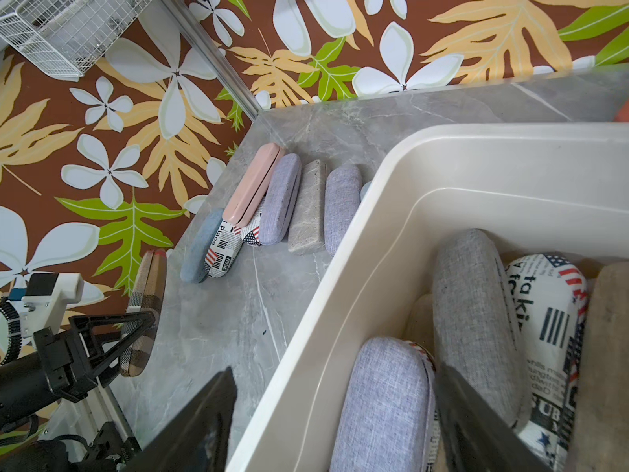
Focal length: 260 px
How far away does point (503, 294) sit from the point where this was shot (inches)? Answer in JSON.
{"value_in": 7.5}
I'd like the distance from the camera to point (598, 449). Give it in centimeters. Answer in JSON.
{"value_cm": 14.3}
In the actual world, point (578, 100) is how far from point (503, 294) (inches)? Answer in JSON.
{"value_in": 12.4}
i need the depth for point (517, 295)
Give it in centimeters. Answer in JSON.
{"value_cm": 20.2}
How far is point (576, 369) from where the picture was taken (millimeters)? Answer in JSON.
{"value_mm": 170}
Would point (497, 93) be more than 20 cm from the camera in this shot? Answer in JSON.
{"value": true}
